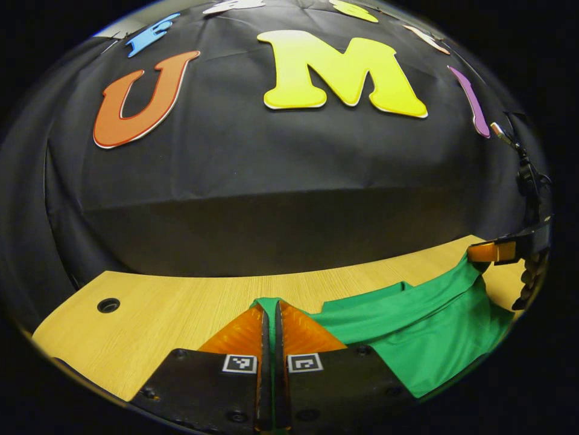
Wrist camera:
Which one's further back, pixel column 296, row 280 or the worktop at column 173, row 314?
pixel column 296, row 280
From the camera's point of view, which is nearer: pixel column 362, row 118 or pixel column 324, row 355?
pixel column 324, row 355
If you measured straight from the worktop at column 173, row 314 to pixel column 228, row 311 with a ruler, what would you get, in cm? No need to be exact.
9
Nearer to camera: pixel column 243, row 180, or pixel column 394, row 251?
pixel column 243, row 180
